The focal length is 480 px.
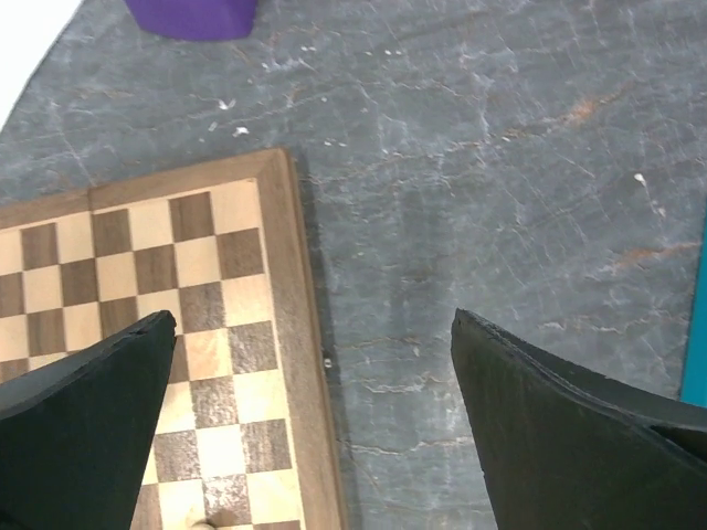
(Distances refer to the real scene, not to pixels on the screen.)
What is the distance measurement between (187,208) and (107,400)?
23.4cm

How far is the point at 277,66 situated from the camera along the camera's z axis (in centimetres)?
34.7

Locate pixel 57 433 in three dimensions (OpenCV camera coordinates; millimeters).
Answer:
(-52, 30, 80)

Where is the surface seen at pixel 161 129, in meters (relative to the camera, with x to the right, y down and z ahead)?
(-0.145, -0.102, 0.349)

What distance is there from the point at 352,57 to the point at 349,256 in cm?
14.4

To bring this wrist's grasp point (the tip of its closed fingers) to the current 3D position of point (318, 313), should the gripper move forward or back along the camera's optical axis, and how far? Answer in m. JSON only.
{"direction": "forward", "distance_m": 0.176}

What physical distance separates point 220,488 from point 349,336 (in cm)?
12.7

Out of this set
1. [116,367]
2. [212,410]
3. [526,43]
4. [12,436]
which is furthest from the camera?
[526,43]

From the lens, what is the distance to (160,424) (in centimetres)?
30.0

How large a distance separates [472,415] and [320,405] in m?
0.173

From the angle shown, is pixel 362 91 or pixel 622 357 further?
pixel 362 91

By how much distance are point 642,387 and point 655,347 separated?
26 mm

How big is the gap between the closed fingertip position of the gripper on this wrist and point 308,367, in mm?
155

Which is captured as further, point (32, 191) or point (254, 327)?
point (32, 191)

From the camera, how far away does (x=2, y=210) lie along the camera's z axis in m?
0.327

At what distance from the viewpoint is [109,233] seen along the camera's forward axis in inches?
12.48

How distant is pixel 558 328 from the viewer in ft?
1.020

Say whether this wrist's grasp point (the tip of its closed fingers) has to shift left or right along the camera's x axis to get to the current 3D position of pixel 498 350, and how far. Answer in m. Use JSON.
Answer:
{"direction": "right", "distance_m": 0.048}

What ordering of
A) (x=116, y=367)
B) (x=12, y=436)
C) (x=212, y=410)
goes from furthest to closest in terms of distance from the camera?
(x=212, y=410), (x=116, y=367), (x=12, y=436)

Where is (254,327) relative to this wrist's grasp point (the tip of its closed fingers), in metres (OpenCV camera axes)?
(-0.050, 0.022, 0.153)

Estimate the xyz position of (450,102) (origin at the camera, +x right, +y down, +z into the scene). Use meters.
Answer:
(0.065, -0.112, 0.333)

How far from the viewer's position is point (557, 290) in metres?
0.313

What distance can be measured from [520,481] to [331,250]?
0.778ft

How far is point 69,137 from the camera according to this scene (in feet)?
1.168

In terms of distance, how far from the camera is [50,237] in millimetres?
321

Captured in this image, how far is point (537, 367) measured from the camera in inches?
3.95
